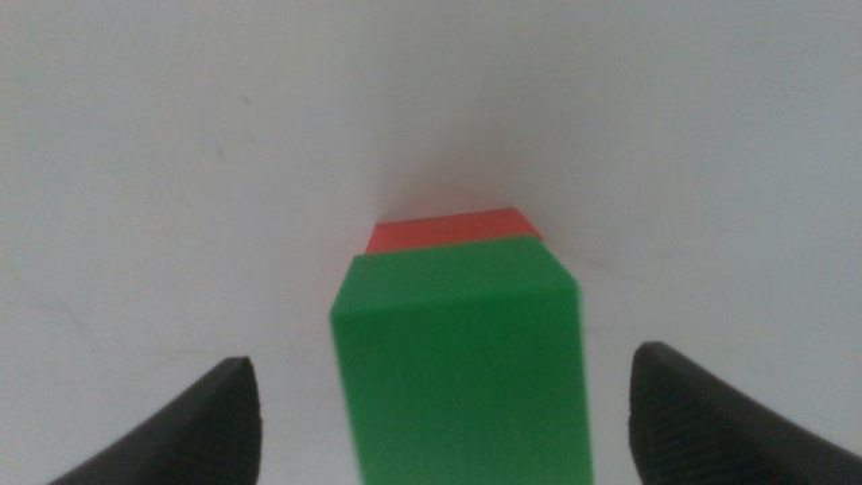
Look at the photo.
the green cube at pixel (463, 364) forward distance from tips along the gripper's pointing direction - 6 millimeters.
